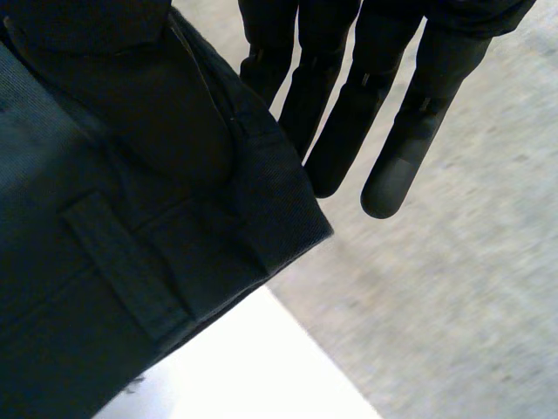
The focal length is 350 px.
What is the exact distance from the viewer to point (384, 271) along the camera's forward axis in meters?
0.569

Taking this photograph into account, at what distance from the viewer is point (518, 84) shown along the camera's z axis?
0.487 metres

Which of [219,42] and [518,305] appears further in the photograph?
[219,42]

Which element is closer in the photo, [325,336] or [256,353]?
[256,353]

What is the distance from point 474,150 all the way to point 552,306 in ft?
0.840

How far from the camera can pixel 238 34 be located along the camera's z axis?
60.4 cm

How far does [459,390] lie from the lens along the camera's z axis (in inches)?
21.75

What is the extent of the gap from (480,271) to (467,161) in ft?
0.559

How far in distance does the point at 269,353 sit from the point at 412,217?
30.4 cm

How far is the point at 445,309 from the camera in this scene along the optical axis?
0.547m

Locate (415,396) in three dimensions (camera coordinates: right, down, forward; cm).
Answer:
(23.5, 32.1, 57.5)

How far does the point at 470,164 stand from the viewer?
515 millimetres

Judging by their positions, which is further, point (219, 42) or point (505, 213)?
point (219, 42)

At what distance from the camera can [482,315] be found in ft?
1.741

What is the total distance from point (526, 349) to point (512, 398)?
8.3 centimetres

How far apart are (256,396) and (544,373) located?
0.439 m

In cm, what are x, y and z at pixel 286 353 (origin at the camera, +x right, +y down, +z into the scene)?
(1.6, 22.7, 52.9)

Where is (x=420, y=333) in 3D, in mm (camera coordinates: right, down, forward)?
(238, 208, 562)

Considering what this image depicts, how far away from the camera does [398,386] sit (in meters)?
0.582

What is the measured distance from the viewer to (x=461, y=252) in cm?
53.1

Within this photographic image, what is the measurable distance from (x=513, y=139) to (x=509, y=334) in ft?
0.971
